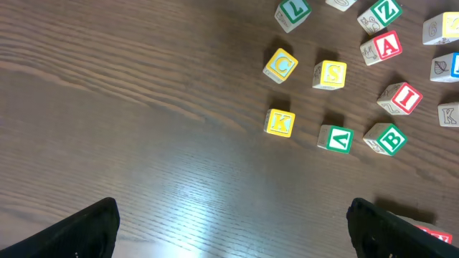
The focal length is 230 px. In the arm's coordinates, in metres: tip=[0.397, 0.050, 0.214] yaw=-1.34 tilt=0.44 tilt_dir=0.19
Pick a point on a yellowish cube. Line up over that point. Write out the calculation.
Yellowish cube: at (280, 120)
Where the gripper would land: (227, 151)
Offset right in the picture ≈ 0.064 m
Offset up in the picture ≈ 0.041 m
Picture right, in the arm's axes = (cos(yaw), sin(yaw)) = (cos(-1.34), sin(-1.34)) = (0.229, -0.973)
Picture up, in the arm's axes = (-sin(yaw), cos(yaw)) = (0.973, 0.229)
Move = offset right * picture right + offset up * picture up = 0.064 * (0.229, -0.973) + 0.041 * (0.973, 0.229) = (0.055, -0.053) m
Target = tip + move = (0.397, 0.050) + (0.055, -0.053) = (0.452, -0.003) m
Distance to move = sqrt(0.055^2 + (-0.053)^2) = 0.076 m
Lined up before moving (within 0.02 m)? 0.076 >= 0.02, so no
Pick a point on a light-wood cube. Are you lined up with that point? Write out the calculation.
Light-wood cube: at (328, 77)
Where the gripper would land: (227, 151)
Offset right in the picture ≈ 0.123 m
Offset up in the picture ≈ 0.094 m
Picture right, in the arm's axes = (cos(yaw), sin(yaw)) = (cos(-1.34), sin(-1.34)) = (0.229, -0.973)
Picture up, in the arm's axes = (-sin(yaw), cos(yaw)) = (0.973, 0.229)
Move = offset right * picture right + offset up * picture up = 0.123 * (0.229, -0.973) + 0.094 * (0.973, 0.229) = (0.120, -0.098) m
Target = tip + move = (0.397, 0.050) + (0.120, -0.098) = (0.517, -0.048) m
Distance to move = sqrt(0.120^2 + (-0.098)^2) = 0.155 m
Lined up (within 0.02 m)? 0.155 >= 0.02, so no
